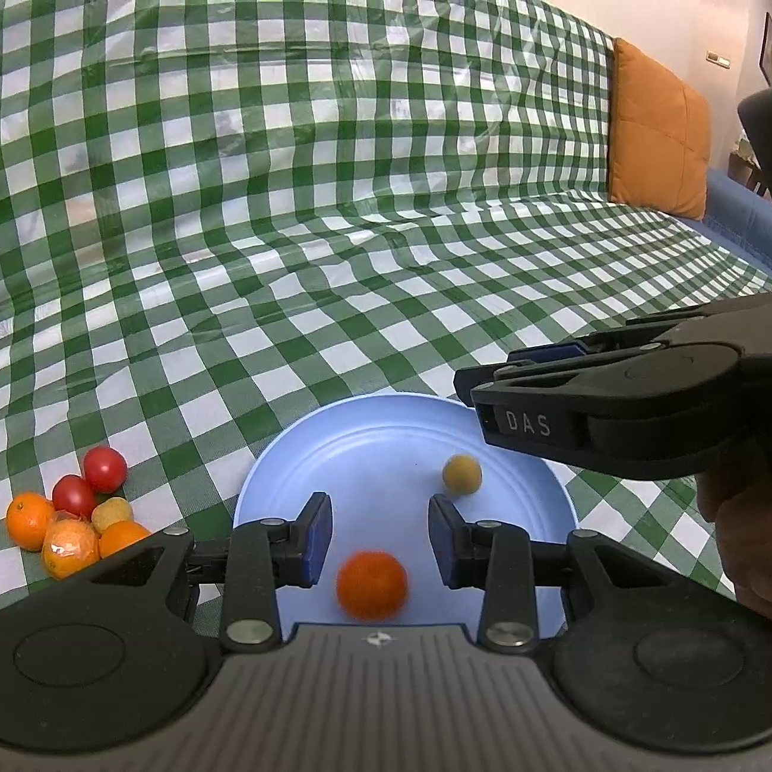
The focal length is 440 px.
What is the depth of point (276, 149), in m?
0.472
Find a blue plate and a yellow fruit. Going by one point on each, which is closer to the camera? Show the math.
Blue plate: pixel (376, 451), depth ≈ 30.0 cm
Yellow fruit: pixel (461, 475), depth ≈ 27.1 cm
Depths: 27.1 < 30.0
Closer: yellow fruit
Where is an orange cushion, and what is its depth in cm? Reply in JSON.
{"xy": [660, 143], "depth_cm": 82.1}
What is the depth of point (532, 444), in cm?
11.7
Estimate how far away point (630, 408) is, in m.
0.085
